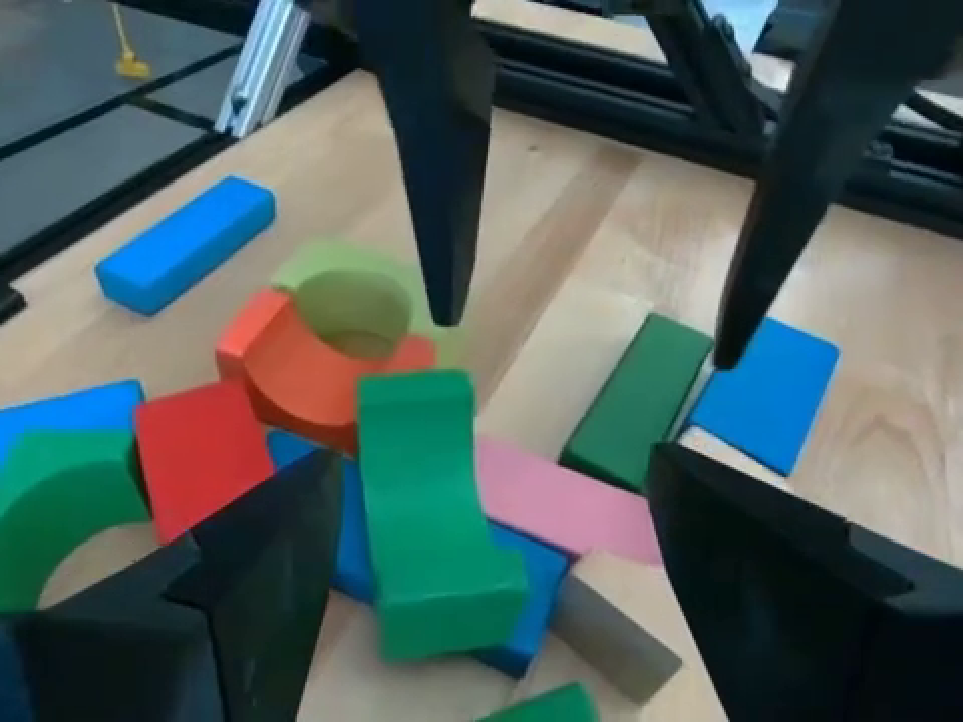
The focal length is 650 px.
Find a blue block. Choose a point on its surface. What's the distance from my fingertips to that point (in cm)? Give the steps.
Where the fingertips would meet: pixel (494, 472), depth ≈ 10.9 cm
Blue block: pixel (177, 251), depth ≈ 24.3 cm
Ahead = object depth − fingertip depth = 24.3 − 10.9 = 13.4 cm
Right of the fingertips ≈ -10.5 cm
Down from the fingertips ≈ -5.9 cm
Total distance = √(ahead² + right² + down²) = √(13.4² + (-10.5)² + (-5.9)²) = 18.0 cm
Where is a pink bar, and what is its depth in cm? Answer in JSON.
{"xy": [574, 512], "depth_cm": 17.2}
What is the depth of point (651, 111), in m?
0.340
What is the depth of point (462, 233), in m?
0.150
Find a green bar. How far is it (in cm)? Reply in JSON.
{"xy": [570, 694], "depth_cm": 13.6}
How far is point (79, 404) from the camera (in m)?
0.187
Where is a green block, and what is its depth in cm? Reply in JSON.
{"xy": [450, 580], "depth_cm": 13.0}
